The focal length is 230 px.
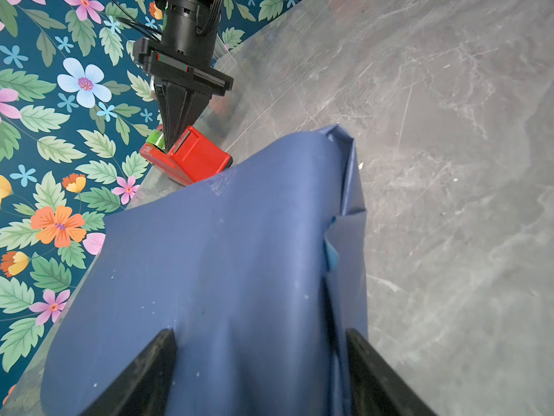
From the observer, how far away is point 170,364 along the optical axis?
85 millimetres

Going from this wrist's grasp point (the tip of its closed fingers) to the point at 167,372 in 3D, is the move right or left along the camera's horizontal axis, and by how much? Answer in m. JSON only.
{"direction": "left", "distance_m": 0.032}

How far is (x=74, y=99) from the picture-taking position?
1.434ft

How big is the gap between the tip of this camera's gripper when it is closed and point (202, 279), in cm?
3.6

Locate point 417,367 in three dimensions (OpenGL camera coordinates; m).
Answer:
(0.065, -0.070, -0.113)

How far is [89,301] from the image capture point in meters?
0.163

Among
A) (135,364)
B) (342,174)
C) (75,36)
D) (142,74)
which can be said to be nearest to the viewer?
(135,364)

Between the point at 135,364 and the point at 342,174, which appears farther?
the point at 342,174

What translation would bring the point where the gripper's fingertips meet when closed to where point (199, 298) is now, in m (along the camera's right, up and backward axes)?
(-0.026, 0.015, -0.006)

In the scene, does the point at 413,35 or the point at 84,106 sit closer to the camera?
the point at 413,35

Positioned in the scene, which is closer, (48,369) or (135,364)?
(135,364)

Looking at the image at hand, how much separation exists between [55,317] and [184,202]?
1.538 ft

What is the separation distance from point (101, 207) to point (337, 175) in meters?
0.535

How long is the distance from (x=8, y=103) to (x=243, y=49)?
475 mm

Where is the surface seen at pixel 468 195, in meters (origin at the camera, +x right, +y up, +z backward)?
(0.108, 0.006, -0.139)

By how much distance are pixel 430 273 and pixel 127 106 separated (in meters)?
0.624

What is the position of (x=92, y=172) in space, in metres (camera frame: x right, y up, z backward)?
(-0.383, 0.068, -0.455)

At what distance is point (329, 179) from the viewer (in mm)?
103

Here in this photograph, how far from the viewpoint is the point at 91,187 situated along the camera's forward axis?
1.484 feet

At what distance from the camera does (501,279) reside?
11.4 cm

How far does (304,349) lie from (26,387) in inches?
19.70

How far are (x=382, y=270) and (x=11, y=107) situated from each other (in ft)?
1.974

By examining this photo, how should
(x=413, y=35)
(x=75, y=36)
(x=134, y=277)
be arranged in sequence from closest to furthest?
(x=134, y=277) < (x=413, y=35) < (x=75, y=36)

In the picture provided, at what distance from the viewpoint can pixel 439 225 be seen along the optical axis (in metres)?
0.139

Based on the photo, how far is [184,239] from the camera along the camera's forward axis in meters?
0.135

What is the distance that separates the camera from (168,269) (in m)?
0.129

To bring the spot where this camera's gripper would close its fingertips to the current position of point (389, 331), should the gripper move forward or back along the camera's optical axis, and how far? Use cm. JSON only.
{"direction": "forward", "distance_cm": 3.2}
